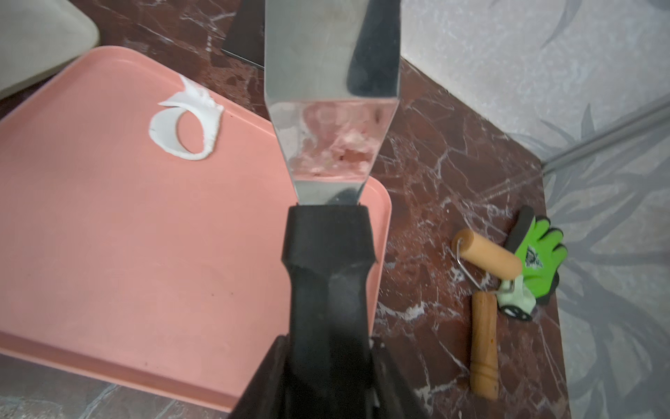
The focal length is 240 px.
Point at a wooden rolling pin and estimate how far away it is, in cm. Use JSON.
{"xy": [480, 250], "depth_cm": 32.5}
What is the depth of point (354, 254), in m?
0.077
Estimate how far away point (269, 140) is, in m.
0.301
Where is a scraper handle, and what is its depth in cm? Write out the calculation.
Pixel: (329, 248)
Endpoints: (290, 312), (366, 310)
Span in pixels = √((366 − 290)² + (312 − 310)²) = 76 px
Actual span ≈ 2.4 cm
Distance = focal length × actual span ÷ span in pixels = 240 × 2.4 ÷ 76 = 7.6 cm
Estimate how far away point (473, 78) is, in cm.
50.5
